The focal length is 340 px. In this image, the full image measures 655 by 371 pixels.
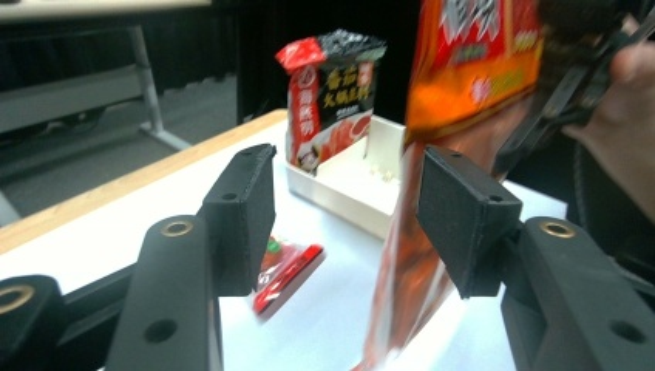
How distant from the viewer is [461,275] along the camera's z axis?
0.281 ft

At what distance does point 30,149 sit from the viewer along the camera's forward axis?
168.9 centimetres

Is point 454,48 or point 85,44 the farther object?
point 85,44

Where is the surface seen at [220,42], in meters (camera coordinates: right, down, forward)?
(-0.808, -1.089, 2.547)

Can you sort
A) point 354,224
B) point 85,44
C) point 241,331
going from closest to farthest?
point 241,331
point 354,224
point 85,44

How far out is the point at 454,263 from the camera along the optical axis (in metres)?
0.09

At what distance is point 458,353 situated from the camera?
1.016 feet

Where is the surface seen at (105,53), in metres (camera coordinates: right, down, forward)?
(-1.232, -0.737, 1.858)

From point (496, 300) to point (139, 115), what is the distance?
2.28 m

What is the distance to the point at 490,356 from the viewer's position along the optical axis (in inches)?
12.16

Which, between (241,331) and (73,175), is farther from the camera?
(73,175)

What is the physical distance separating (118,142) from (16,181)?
46.7 cm

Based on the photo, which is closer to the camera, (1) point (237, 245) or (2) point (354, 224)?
(1) point (237, 245)

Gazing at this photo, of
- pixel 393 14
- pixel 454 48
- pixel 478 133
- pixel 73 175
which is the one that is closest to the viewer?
pixel 454 48

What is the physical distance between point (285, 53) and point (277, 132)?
0.28m

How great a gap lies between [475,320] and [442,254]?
295mm

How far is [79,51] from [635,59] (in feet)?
7.35

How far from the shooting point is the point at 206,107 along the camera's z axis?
88.72 inches

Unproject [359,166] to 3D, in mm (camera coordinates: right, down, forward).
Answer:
(53, -30, 533)

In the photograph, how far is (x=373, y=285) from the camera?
36.5cm

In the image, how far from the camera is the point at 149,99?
5.690 ft

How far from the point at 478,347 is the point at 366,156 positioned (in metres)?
0.31

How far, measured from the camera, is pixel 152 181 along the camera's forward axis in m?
0.49
